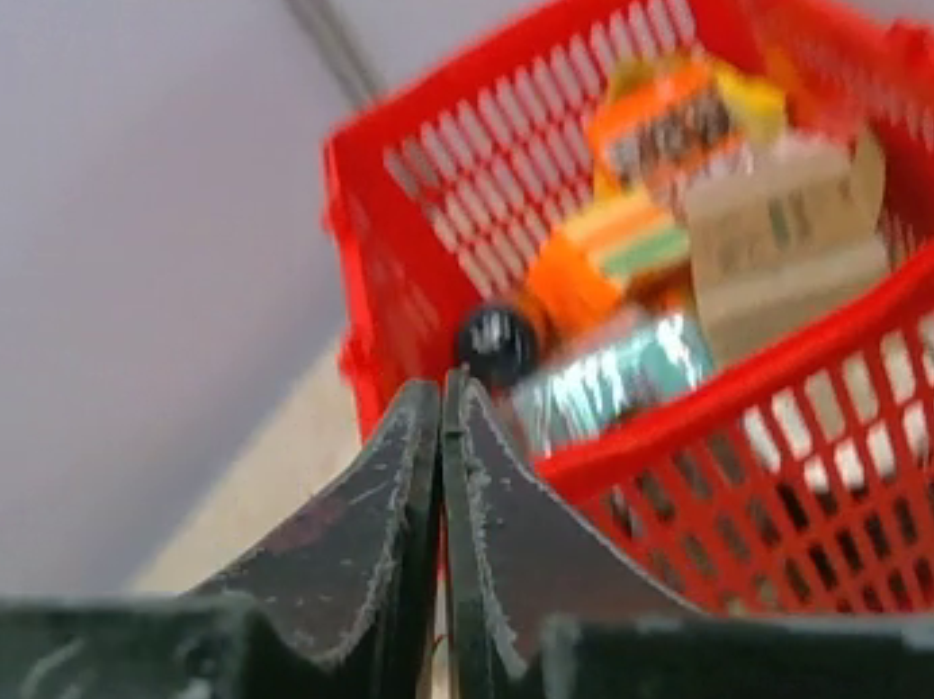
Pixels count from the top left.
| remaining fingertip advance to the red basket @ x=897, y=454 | 14.0 centimetres |
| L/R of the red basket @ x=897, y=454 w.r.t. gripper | right |
